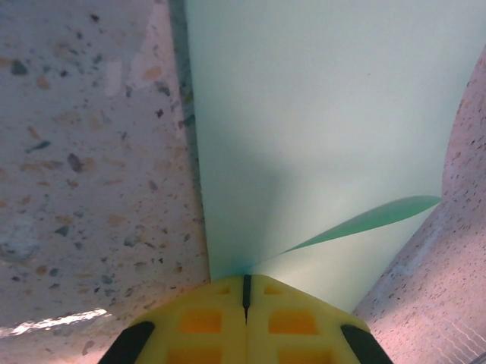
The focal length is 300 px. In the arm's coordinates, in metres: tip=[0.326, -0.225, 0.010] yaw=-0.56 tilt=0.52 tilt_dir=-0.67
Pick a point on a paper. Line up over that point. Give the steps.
Paper: pixel (326, 100)
Going straight down, the gripper lands at: (244, 286)
Gap right in the picture ~ 0.024 m
Gap up in the picture ~ 0.056 m
Picture right, in the arm's axes = (cos(yaw), sin(yaw)) = (cos(-0.56), sin(-0.56)) = (0.847, -0.531)
Picture up, in the arm's axes = (-sin(yaw), cos(yaw)) = (0.531, 0.847)
Move = gap right * picture right + gap up * picture up = 0.024 * (0.847, -0.531) + 0.056 * (0.531, 0.847) = (0.050, 0.035) m
New position = tip + move = (0.326, -0.225) + (0.050, 0.035) = (0.376, -0.190) m
Length of the move = sqrt(0.050**2 + 0.035**2) = 0.061 m
Already lined up (within 0.02 m)? 0.061 >= 0.02, so no
